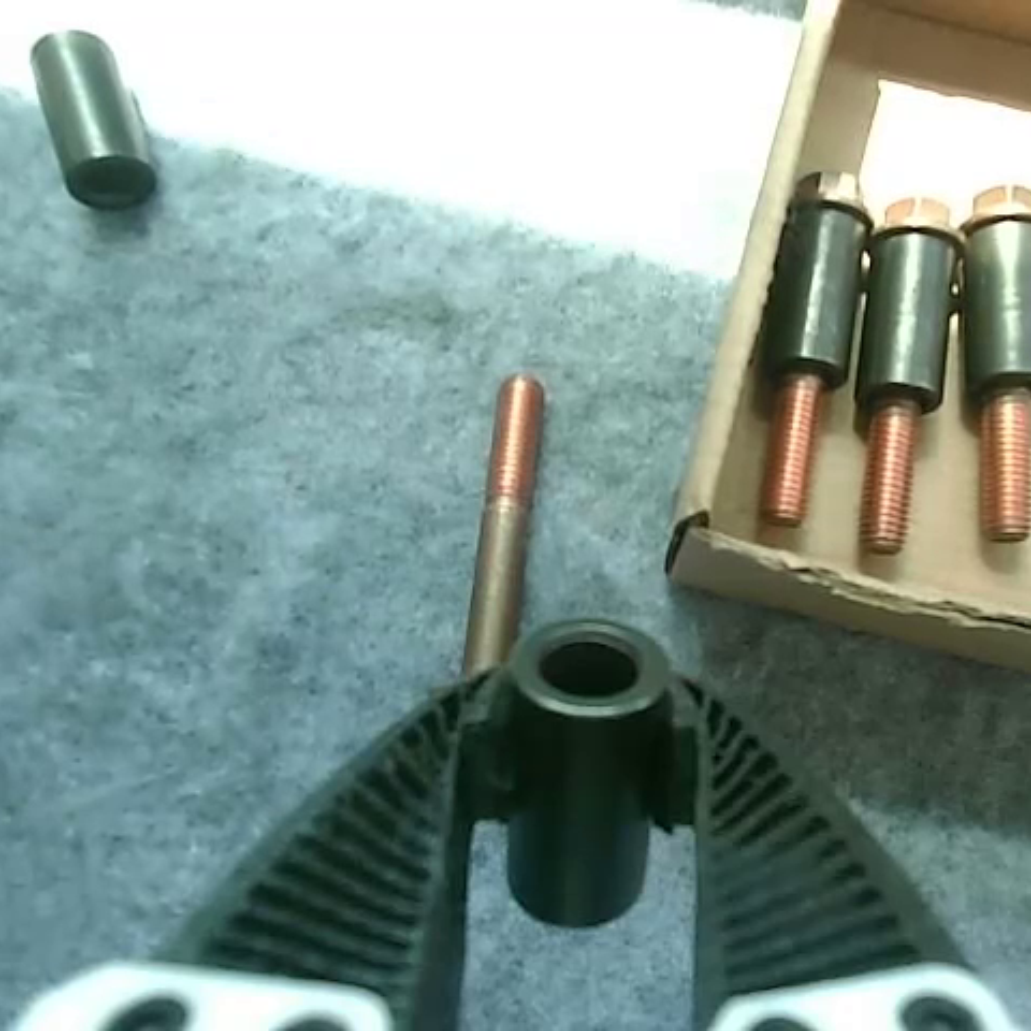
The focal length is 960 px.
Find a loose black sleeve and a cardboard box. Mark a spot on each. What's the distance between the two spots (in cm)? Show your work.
Loose black sleeve: pixel (91, 144), depth ≈ 19.9 cm
Cardboard box: pixel (890, 600), depth ≈ 15.3 cm
Difference across the image ≈ 17.6 cm
Depth difference = 19.9 - 15.3 = 4.6 cm
Total distance = √(difference across the image² + depth difference²) = √(17.6² + 4.6²) = 18.2 cm
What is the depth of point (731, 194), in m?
0.223
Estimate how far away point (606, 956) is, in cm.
17.8
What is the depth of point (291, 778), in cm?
18.3
